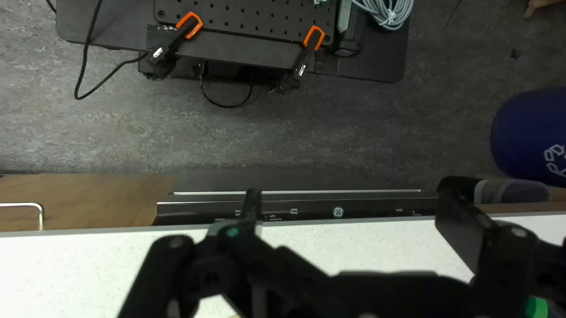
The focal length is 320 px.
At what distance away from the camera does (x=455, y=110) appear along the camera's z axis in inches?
64.72

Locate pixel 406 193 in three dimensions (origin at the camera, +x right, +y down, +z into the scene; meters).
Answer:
(0.257, 0.070, 0.684)

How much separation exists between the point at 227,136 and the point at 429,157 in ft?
3.290

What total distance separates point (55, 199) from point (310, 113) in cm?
103.0

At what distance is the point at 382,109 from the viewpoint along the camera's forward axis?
1554 millimetres

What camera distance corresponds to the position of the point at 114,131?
1340mm

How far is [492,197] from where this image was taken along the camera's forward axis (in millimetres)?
1249

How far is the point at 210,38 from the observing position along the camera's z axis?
0.632m

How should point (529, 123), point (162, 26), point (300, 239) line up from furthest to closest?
point (529, 123)
point (162, 26)
point (300, 239)

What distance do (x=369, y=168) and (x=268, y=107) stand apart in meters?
0.563

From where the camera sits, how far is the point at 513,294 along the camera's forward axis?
0.258ft

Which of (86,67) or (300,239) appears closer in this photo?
(300,239)

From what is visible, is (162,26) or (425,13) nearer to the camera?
(162,26)

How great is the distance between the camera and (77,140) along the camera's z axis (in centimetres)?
131.7

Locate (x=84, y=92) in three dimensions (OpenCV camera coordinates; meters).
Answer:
(-0.799, -0.272, 1.299)

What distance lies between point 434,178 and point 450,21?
78.0 centimetres

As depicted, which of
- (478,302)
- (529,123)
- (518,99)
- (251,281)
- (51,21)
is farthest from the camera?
(518,99)

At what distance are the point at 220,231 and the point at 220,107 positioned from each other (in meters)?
1.343

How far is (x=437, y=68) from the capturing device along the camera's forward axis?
1.600 metres

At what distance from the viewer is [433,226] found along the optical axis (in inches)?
22.79

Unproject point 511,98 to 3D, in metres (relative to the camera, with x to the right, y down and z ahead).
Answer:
(1.172, -0.318, 1.675)

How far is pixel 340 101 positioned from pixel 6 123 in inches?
53.90

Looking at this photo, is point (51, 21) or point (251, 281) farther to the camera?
point (51, 21)
